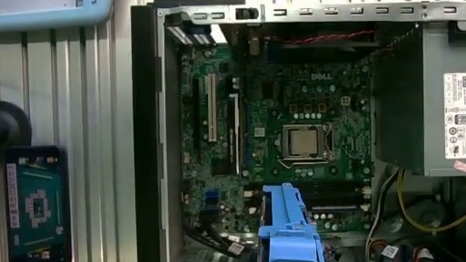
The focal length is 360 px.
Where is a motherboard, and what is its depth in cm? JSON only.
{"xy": [267, 121], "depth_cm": 46.6}
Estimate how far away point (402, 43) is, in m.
0.373
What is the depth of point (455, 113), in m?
0.325
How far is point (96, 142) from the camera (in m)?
0.482
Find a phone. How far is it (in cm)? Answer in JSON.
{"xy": [34, 169], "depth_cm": 47.0}
